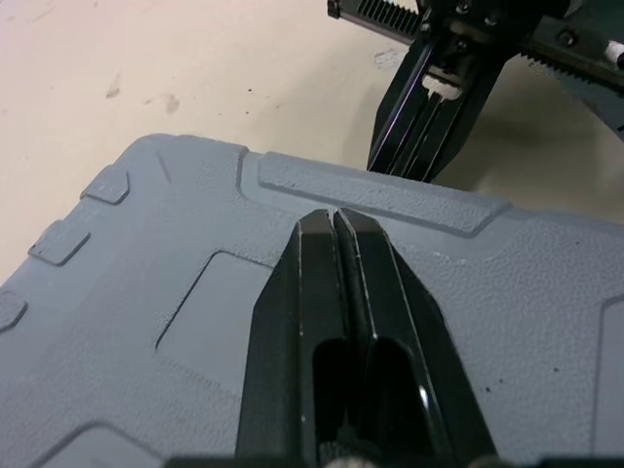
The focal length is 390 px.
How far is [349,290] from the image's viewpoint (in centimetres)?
6.6

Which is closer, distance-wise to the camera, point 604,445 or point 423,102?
point 604,445

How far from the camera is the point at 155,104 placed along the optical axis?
0.718 feet

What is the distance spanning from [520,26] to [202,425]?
0.462ft

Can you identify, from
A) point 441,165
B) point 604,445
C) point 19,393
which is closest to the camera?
point 604,445

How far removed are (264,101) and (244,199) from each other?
0.096m

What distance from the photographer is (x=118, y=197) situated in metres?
0.130

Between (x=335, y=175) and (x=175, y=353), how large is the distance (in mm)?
68

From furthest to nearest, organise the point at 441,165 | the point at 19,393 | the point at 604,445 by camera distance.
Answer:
the point at 441,165, the point at 19,393, the point at 604,445

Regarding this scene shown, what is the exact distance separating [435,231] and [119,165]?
4.55 inches

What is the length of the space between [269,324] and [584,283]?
0.237 feet

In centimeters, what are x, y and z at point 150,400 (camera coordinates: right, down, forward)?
(-3.7, 3.8, 8.7)

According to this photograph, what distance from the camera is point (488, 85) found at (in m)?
0.132

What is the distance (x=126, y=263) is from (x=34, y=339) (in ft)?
0.103

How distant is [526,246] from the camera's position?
92 mm

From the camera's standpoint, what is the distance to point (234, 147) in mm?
132

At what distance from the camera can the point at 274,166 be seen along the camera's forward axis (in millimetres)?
125

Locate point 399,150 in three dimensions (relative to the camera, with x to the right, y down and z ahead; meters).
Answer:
(0.031, -0.030, 0.137)

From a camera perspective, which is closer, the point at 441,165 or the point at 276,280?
the point at 276,280

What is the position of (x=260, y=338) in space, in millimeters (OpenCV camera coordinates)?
(-8, 17, 61)

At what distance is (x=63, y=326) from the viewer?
0.345ft

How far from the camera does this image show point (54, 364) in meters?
0.098
